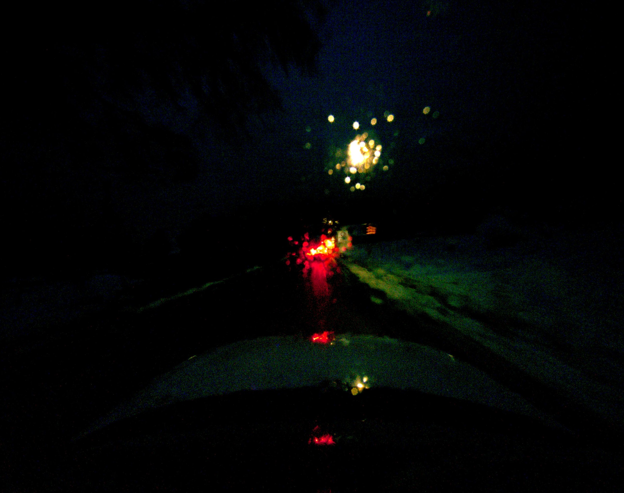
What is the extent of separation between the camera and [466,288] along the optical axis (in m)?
8.61

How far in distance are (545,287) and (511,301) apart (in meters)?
2.21

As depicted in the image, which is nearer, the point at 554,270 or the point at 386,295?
the point at 386,295

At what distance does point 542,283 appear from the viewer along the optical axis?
832cm

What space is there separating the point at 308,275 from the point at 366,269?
12.2 feet

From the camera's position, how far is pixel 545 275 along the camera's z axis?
9406 millimetres

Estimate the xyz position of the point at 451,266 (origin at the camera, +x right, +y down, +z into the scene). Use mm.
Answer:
(8508, 1301, 14699)

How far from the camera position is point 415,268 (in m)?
15.4

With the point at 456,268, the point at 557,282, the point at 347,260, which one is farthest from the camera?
the point at 347,260

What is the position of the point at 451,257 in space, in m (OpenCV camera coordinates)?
(10.79, 0.98, 18.64)

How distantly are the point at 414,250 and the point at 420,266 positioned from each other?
666 inches

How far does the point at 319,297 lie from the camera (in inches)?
285

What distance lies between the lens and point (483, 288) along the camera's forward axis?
28.1 ft

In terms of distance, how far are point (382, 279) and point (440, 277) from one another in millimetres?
3681

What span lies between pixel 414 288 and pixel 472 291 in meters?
2.17

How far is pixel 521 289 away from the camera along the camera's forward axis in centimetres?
791

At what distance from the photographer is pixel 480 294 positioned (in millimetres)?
7679

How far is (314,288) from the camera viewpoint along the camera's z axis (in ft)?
28.7

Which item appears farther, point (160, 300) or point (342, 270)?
point (342, 270)

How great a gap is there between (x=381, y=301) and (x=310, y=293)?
7.86ft

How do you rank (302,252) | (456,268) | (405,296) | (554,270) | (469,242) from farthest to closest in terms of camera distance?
(469,242) > (302,252) > (456,268) > (554,270) > (405,296)

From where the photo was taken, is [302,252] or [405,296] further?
[302,252]

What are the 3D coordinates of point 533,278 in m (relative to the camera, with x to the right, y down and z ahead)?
(8.49, 1.30, 9.12)
